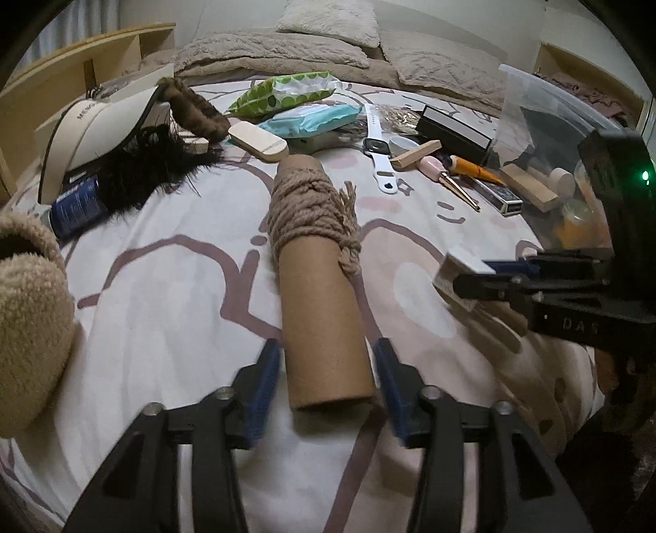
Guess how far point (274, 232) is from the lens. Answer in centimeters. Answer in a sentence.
In camera coordinates, point (274, 232) has a depth of 15.4 cm.
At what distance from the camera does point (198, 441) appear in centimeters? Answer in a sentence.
Along the camera's viewing axis, point (198, 441) is 5.4 cm out.
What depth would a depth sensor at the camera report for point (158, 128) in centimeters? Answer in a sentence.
From the lens, point (158, 128) is about 21.3 cm away.
